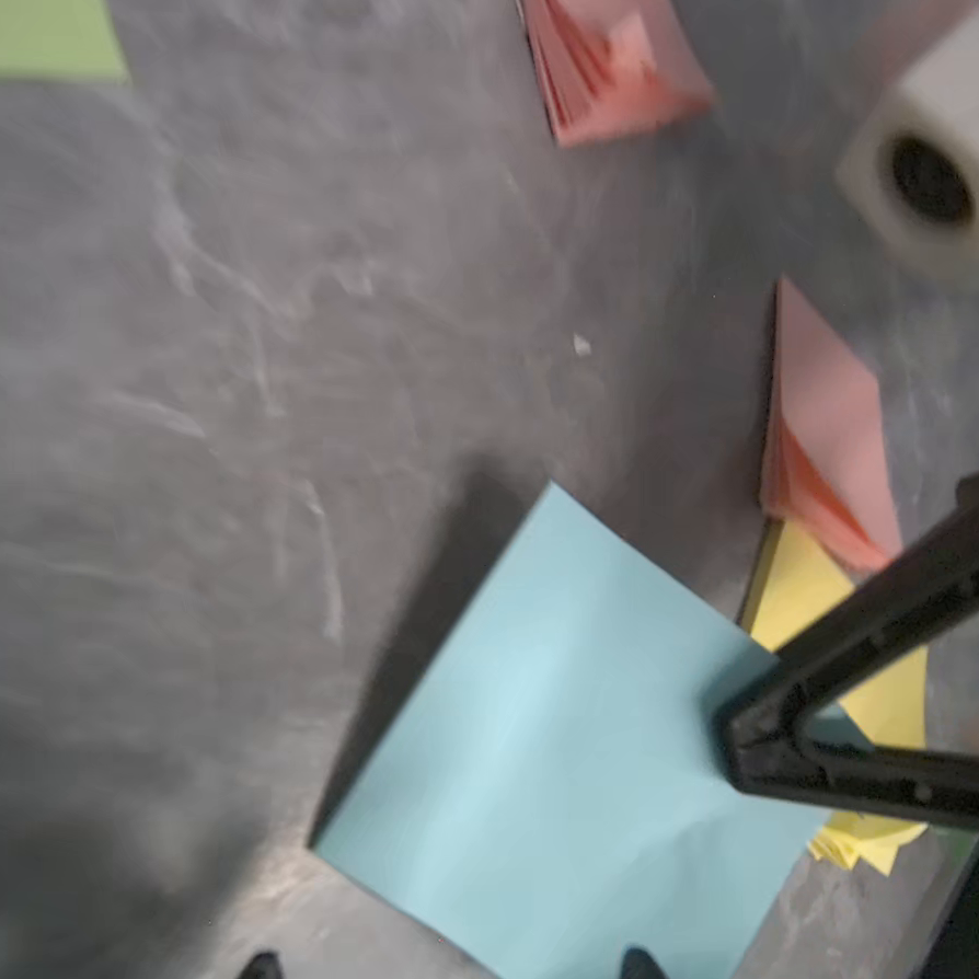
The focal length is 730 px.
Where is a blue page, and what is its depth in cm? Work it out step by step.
Position in the image: (545, 820)
Edge pixels: (473, 956), (724, 619)
Size in pixels = sqrt((724 - 473)**2 + (956 - 619)**2) = 420 px
True size ~ 7.4 cm
Depth = focal length * true size / size in pixels = 730 * 7.4 / 420 = 12.9 cm
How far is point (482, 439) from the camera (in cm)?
15.2
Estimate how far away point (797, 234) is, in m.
0.248
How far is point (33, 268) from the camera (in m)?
0.102
